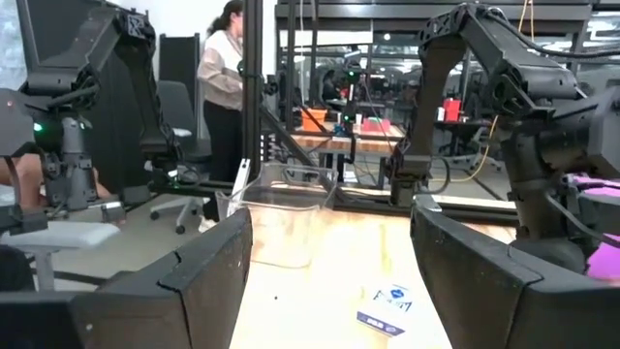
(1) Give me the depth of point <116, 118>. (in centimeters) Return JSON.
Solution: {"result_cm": 291.1}
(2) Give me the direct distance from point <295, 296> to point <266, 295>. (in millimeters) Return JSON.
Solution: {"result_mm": 40}
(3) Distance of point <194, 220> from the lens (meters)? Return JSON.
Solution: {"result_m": 2.610}
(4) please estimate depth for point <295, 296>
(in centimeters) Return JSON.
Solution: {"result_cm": 43.0}
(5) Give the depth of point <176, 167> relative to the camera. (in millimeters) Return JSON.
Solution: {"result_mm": 821}
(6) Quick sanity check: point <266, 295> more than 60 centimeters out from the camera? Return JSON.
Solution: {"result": false}
